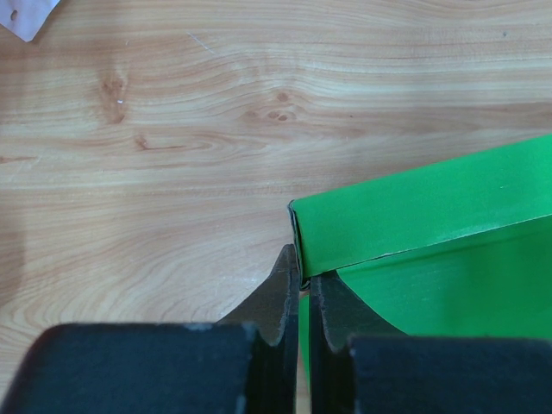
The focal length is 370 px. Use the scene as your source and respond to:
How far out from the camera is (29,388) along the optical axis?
3.2 cm

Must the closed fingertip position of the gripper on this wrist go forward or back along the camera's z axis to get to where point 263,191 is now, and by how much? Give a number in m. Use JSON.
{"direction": "forward", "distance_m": 0.044}

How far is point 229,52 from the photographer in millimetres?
204

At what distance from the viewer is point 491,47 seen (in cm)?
18.8

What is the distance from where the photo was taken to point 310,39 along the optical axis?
200 mm

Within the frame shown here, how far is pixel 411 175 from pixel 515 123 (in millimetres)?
118

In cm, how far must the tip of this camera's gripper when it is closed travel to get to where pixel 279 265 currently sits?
2.9

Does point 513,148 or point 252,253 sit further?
point 252,253

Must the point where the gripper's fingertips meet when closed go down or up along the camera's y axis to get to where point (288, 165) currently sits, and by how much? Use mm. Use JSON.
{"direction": "up", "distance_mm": 40}

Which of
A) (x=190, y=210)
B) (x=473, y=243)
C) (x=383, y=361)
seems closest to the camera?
(x=383, y=361)

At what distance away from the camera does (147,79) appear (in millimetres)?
207

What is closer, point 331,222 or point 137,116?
point 331,222

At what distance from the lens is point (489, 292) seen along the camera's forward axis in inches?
6.55

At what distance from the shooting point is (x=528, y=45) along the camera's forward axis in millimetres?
185

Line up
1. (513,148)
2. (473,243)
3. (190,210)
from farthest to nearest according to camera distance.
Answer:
(190,210) → (473,243) → (513,148)

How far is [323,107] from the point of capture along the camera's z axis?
194 mm

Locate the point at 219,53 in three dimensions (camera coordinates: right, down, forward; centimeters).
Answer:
(-3.0, -8.2, 20.4)

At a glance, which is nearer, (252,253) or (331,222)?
(331,222)

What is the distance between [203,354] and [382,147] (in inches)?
6.79

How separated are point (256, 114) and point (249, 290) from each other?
9.1 cm

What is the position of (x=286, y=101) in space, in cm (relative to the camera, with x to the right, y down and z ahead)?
(0.6, -5.5, 19.7)

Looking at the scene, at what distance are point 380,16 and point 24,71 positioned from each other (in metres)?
0.197

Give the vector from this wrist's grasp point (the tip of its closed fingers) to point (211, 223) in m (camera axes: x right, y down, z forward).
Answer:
(-0.044, -0.010, 0.045)

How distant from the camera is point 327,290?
97mm

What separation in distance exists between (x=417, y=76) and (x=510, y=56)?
5.1 cm

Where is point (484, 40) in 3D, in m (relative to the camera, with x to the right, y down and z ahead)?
(0.111, -0.088, 0.188)

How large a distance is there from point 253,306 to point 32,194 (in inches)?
6.85
